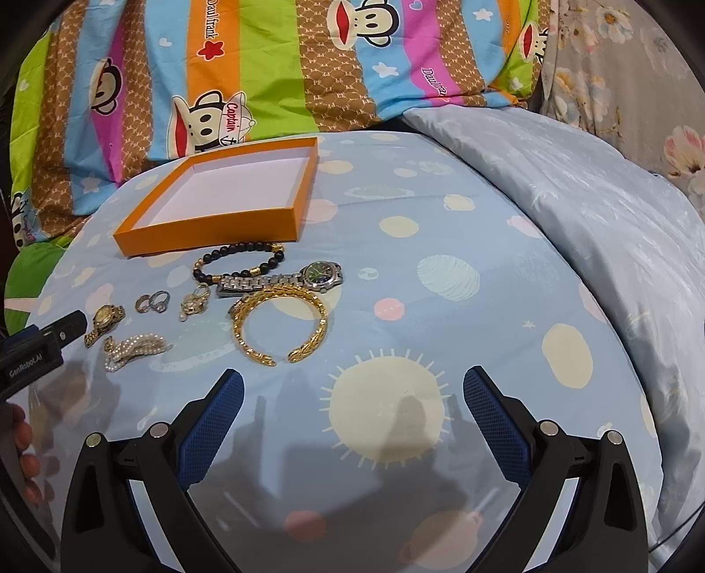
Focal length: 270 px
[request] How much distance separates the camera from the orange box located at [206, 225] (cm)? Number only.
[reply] 20.4
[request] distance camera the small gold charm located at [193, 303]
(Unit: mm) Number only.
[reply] 179
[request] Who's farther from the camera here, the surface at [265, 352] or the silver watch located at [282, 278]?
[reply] silver watch located at [282, 278]
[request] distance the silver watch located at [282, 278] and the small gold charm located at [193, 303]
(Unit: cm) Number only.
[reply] 7.2
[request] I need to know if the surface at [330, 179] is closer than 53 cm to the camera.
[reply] yes
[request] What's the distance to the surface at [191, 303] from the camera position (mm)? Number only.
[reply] 180
